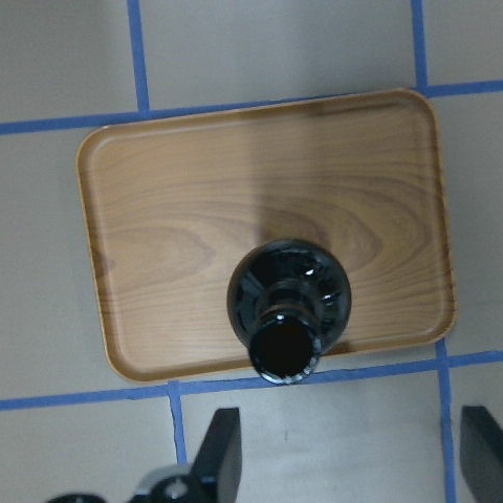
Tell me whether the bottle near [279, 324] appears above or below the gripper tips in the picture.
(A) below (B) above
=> (B)
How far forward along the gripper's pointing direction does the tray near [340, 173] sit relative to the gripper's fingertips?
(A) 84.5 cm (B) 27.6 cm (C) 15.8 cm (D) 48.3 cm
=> (B)
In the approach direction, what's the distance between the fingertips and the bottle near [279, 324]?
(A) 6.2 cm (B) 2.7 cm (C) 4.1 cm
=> (A)
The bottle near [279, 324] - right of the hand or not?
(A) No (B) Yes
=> (A)
